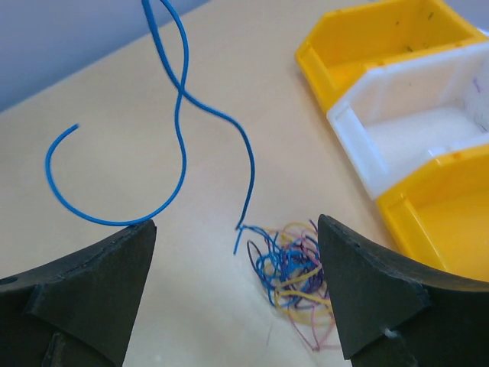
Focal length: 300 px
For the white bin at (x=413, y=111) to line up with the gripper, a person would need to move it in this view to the left.
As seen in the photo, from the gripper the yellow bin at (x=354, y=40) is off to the right.
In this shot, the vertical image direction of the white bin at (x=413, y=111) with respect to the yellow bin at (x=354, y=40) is down.
